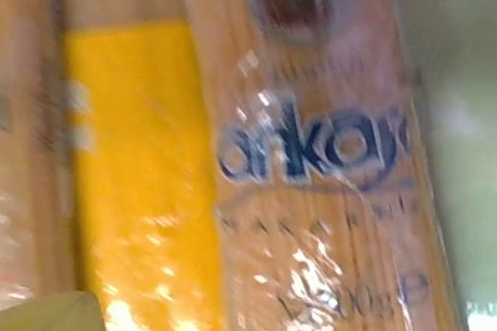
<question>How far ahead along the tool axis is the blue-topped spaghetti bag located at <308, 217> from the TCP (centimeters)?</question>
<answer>5.7 centimeters</answer>
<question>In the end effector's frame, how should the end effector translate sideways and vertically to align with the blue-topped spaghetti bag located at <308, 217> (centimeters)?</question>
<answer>left 0.3 centimeters and down 2.6 centimeters</answer>
